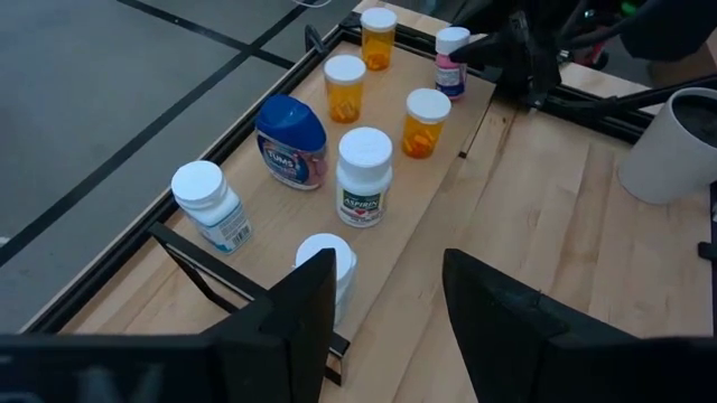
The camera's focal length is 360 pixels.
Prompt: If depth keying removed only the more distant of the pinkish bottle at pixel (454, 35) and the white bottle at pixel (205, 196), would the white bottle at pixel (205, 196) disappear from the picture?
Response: no

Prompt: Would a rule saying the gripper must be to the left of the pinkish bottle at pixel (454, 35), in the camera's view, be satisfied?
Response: yes

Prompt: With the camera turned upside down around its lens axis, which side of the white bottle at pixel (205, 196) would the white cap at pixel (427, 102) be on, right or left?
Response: left

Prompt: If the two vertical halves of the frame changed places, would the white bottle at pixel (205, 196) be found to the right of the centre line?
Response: yes

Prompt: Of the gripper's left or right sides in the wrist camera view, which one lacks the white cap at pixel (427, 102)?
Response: left

